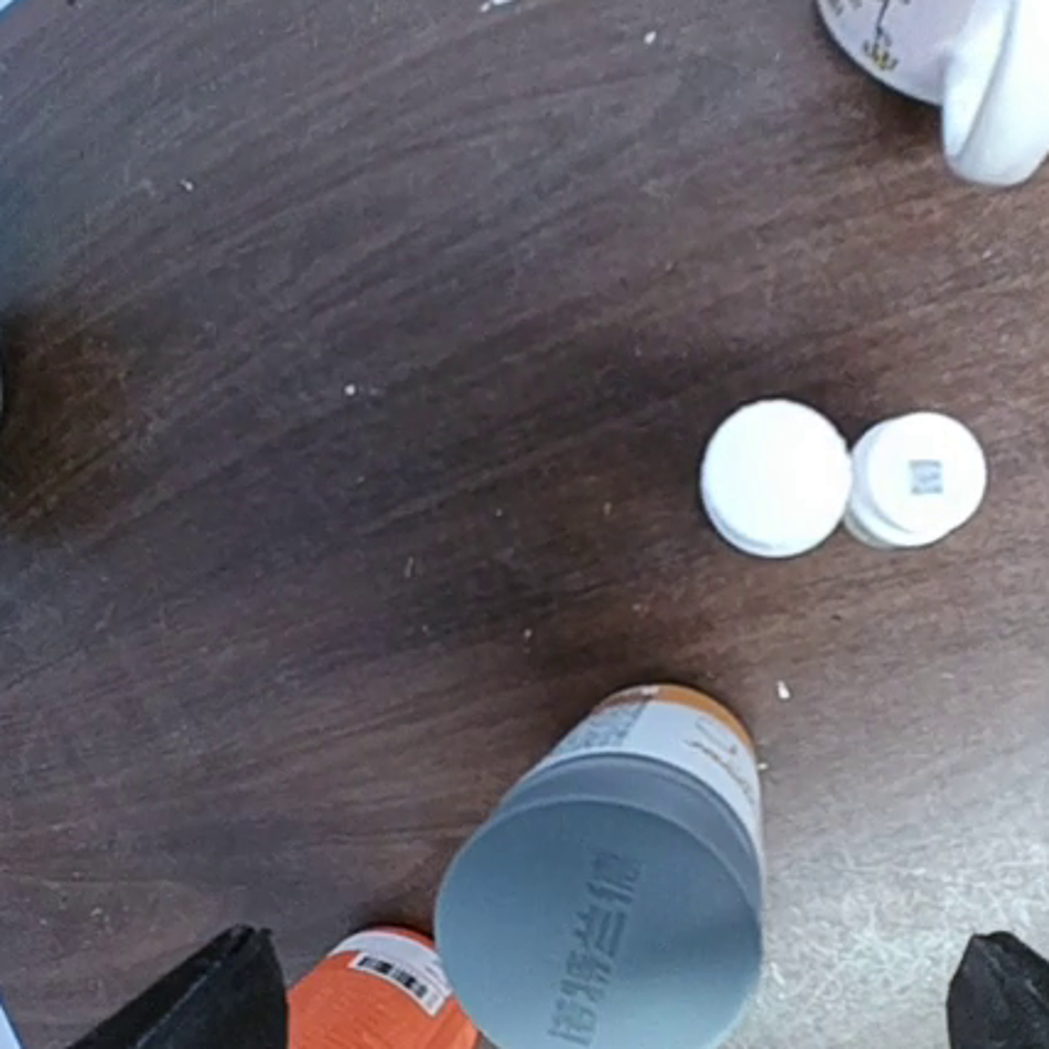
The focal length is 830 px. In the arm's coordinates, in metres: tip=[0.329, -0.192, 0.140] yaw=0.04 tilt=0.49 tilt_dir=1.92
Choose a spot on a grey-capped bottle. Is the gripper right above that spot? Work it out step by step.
Grey-capped bottle: at (595, 934)
Going straight down, the gripper lands at: (643, 927)
Offset right in the picture ≈ -0.007 m
Offset up in the picture ≈ -0.002 m
Picture right, in the arm's axes = (cos(yaw), sin(yaw)) = (cos(0.04), sin(0.04)) = (0.999, 0.040)
Picture up, in the arm's axes = (-sin(yaw), cos(yaw)) = (-0.040, 0.999)
Move = offset right × picture right + offset up × picture up = -0.007 × (0.999, 0.040) + (-0.002) × (-0.040, 0.999) = (-0.007, -0.002) m
New position = tip + move = (0.329, -0.192) + (-0.007, -0.002) = (0.322, -0.194) m
Length of the move = √((-0.007)² + (-0.002)²) = 0.007 m
Lined up (within 0.02 m)? 0.007 < 0.02, so yes
